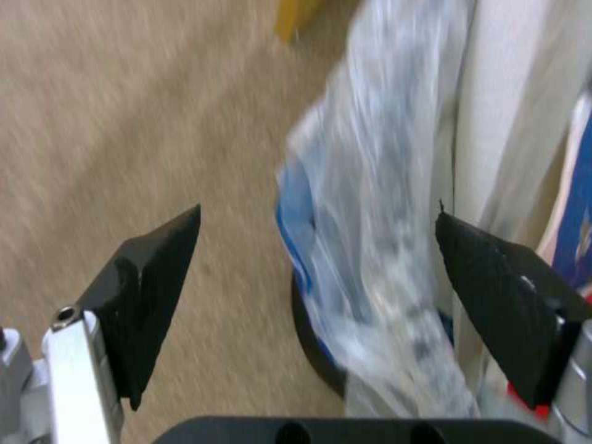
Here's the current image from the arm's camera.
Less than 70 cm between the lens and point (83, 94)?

yep

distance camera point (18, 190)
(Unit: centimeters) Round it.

Looks like 30 cm.

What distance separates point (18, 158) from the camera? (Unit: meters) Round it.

It's about 0.31 m away.

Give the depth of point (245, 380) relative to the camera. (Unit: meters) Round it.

Estimated at 0.33 m.

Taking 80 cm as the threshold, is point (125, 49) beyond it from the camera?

nope

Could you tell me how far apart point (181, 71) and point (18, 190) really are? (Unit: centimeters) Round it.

~19 cm

